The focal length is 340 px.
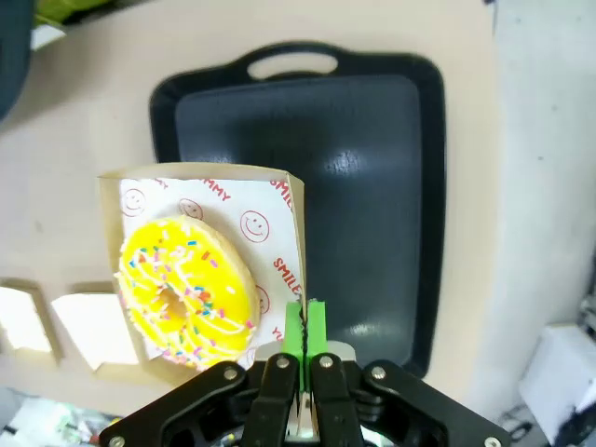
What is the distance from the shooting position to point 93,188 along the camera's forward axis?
0.350m

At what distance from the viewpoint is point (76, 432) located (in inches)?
26.01

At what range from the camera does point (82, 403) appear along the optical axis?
0.476 meters

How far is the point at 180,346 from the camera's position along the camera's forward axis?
17.9cm

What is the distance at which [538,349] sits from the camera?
1455 mm

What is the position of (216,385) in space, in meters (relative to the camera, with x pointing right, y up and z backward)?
(-0.025, -0.046, -0.092)

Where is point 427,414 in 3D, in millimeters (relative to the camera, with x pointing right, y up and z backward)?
(34, -49, -76)

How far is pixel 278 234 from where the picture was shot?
0.159m

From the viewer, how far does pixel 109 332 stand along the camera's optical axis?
1.361ft

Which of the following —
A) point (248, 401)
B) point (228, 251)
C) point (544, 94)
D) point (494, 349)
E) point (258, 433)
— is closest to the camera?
point (258, 433)

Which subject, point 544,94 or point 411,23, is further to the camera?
point 544,94

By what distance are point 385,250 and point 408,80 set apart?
183mm

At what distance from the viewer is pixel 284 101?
1.039ft

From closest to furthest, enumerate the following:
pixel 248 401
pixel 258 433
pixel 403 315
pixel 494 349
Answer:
pixel 258 433 < pixel 248 401 < pixel 403 315 < pixel 494 349

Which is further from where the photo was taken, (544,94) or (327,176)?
(544,94)

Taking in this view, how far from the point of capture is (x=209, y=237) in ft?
0.511

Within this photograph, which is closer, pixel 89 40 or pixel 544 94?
pixel 89 40

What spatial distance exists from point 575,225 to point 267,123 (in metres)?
1.656

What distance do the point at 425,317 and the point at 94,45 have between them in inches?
19.94

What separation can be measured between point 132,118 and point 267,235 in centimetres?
26.7

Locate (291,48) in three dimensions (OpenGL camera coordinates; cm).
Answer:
(-0.6, 16.3, -27.2)

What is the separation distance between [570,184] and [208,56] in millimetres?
1598

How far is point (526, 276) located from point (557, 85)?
2.899ft
